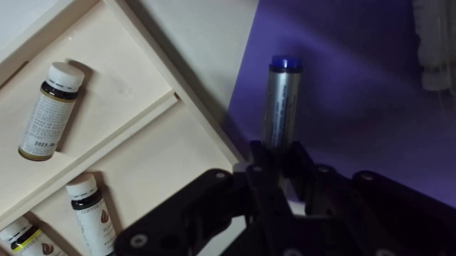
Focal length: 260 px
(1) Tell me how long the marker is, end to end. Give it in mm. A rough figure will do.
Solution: 59 mm
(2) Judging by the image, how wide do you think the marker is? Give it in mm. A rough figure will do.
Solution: 18 mm
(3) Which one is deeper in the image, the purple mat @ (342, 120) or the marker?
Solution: the purple mat
